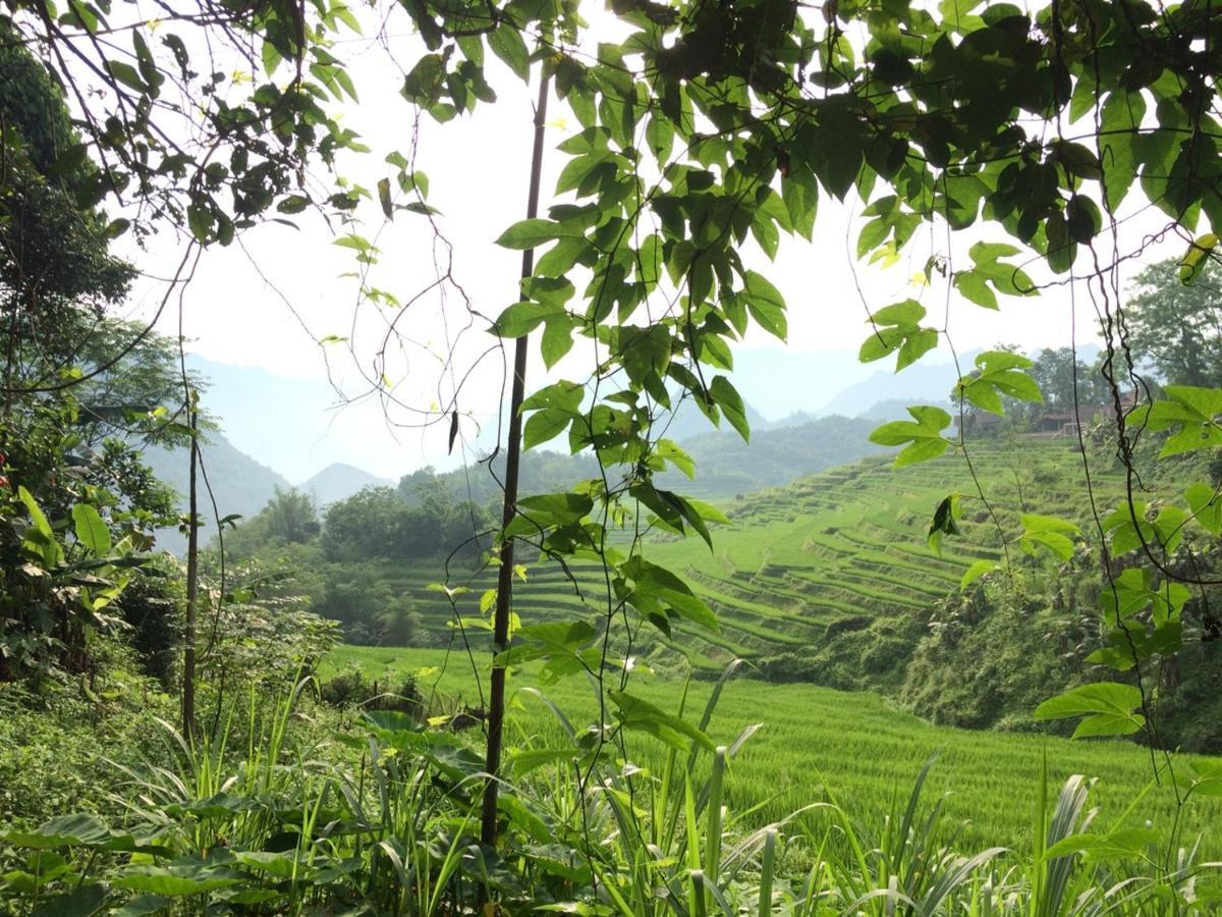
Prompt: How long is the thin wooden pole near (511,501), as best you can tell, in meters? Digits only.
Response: 2.7

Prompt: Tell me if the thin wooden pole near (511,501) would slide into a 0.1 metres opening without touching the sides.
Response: yep

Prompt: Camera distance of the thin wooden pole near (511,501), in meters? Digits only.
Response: 3.4

